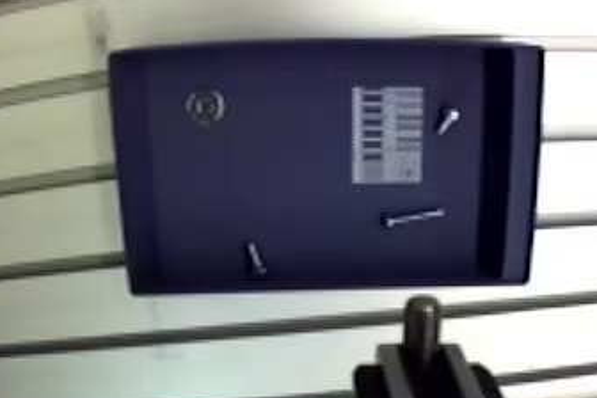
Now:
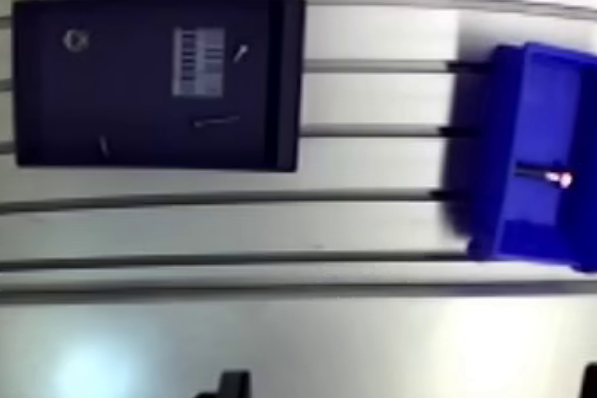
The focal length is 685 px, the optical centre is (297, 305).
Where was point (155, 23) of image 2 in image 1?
[323, 82]
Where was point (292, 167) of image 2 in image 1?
[524, 278]
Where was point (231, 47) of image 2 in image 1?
[434, 112]
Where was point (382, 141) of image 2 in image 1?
out of view
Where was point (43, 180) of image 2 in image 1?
[161, 305]
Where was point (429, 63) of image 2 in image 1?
out of view
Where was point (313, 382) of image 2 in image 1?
out of view
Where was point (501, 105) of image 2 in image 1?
out of view
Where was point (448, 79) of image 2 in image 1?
out of view
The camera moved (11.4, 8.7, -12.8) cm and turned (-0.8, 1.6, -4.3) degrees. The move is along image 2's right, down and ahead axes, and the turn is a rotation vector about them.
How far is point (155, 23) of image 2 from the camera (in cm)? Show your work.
Same point in image 1: (323, 82)
Lens distortion: too large to triangulate
Estimated depth ≈ 45.4 cm
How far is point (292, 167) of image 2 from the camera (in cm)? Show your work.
Same point in image 1: (524, 278)
Lens distortion: too large to triangulate
Estimated depth ≈ 47.7 cm
